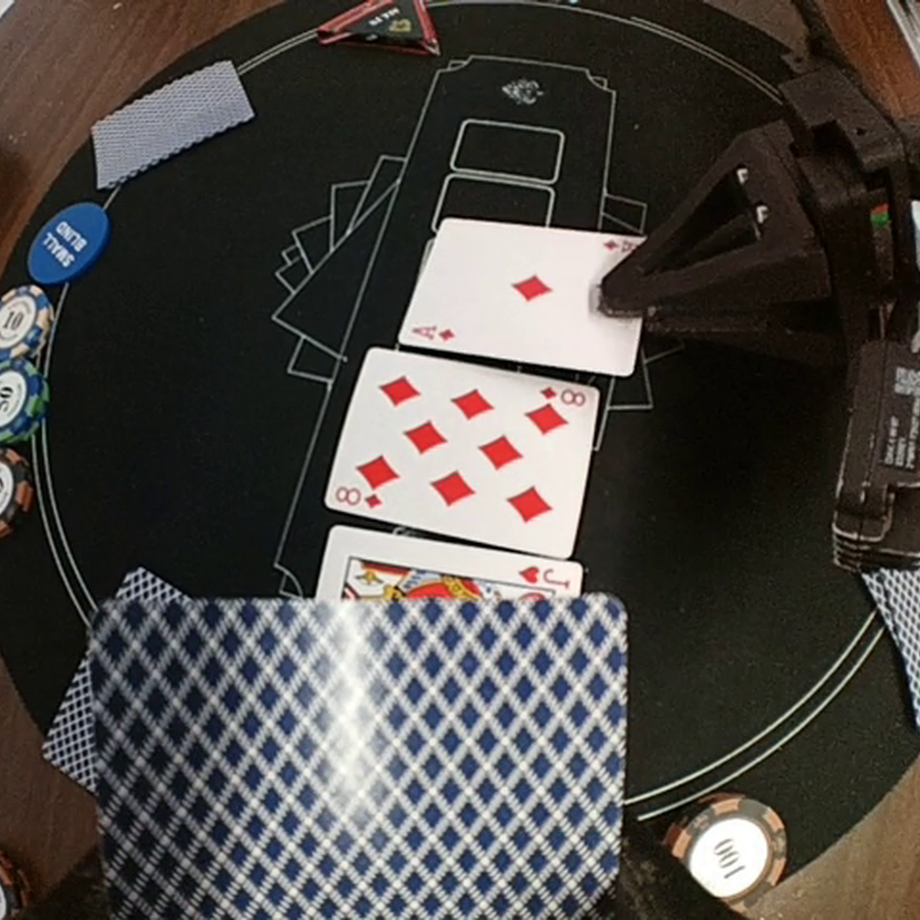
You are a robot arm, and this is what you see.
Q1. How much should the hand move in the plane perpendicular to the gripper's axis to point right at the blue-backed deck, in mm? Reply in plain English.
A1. Needs 2 millimeters to the left and 37 millimeters up to point at the blue-backed deck.

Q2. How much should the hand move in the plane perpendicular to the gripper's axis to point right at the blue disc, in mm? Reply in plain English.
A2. Needs 155 millimeters to the left and 77 millimeters up to point at the blue disc.

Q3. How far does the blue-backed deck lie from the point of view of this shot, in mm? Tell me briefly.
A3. Close to 60 millimeters.

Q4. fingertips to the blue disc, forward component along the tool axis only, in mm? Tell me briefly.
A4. Around 238 millimeters forward.

